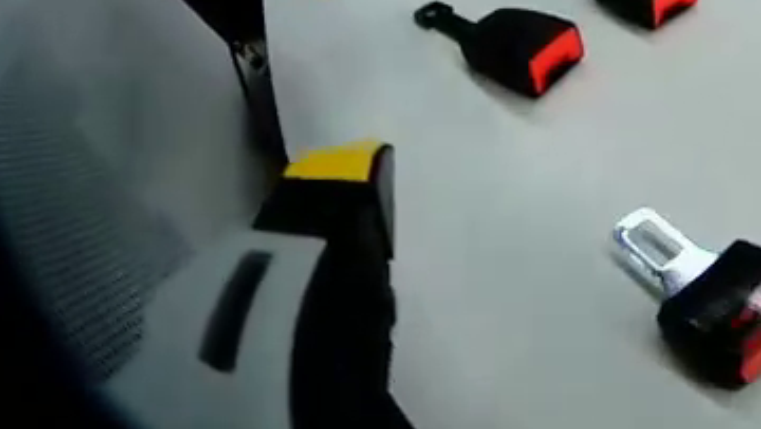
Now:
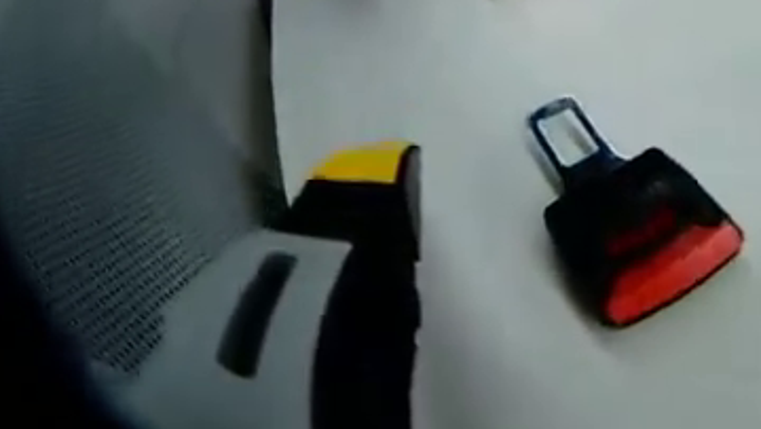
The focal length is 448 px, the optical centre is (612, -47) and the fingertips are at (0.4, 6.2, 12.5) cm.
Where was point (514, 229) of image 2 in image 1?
[623, 332]
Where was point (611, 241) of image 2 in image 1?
[728, 320]
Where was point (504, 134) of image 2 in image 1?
[587, 251]
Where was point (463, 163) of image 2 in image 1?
[554, 282]
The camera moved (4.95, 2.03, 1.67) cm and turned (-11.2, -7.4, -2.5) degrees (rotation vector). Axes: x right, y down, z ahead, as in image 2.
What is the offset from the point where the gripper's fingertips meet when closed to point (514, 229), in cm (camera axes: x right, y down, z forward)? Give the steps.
In image 1: (623, 332)
Lens distortion: too large to triangulate
Estimated depth ≈ 13.6 cm
Right of the camera ≈ -3.5 cm
Down from the camera ≈ 9.9 cm
Offset = (right, down, depth) - fingertips = (-3.5, 9.9, 13.6) - (0.4, 6.2, 12.5) = (-3.9, 3.7, 1.1) cm
Between the fingers? no
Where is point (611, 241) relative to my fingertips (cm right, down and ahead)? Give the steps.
In image 1: (728, 320)
Lens distortion: too large to triangulate
Estimated depth ≈ 10.6 cm
Right of the camera ≈ 0.0 cm
Down from the camera ≈ 8.0 cm
Offset = (right, down, depth) - fingertips = (0.0, 8.0, 10.6) - (0.4, 6.2, 12.5) = (-0.4, 1.8, -1.9) cm
Between the fingers? no
